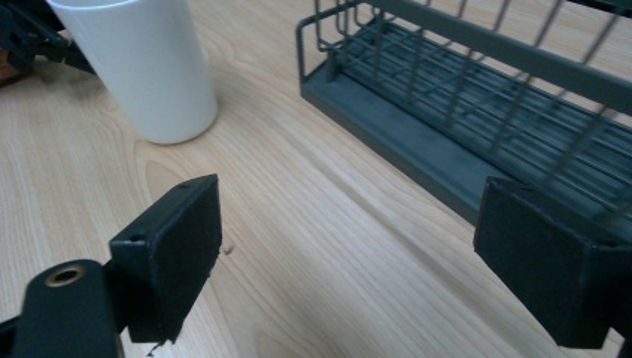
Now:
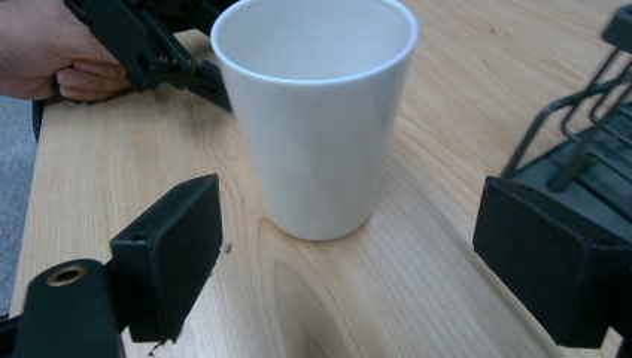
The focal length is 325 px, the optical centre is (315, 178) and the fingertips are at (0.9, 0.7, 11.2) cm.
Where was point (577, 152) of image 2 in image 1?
[341, 58]
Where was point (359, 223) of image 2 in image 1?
[207, 126]
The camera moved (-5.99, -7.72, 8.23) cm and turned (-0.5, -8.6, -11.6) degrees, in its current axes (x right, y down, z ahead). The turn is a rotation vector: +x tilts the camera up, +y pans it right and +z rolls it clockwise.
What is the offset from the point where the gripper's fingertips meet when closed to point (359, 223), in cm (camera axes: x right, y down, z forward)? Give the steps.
Match in image 1: (207, 126)
Lens distortion: small
Corrected for the turn = (207, 126) rotated by (0.5, 8.6, 11.6) degrees = (271, 110)
Shift in y = 110 - 223 = -113 px
Pixels from centre = 110 - 178 = -68 px
Depth = (focal length * move down - pixels from centre * move ahead) / shift = (325 * (-7.72) - (-68) * 8.23) / (-113) = (-2509 - (-559.64)) / (-113) = -1949.36 / (-113) = 17.3 cm
Right of the camera = (x - centre x) * depth / focal length = (359 - 315) * 17.3 / 325 = 2.3 cm
Down from the camera = (y - centre y) * depth / focal length = (223 - 178) * 17.3 / 325 = 2.4 cm
From the fingertips = (right, down, depth) - fingertips = (2.3, 2.4, 17.3) - (0.9, 0.7, 11.2) = (1.4, 1.7, 6.1) cm
Between the fingers? no
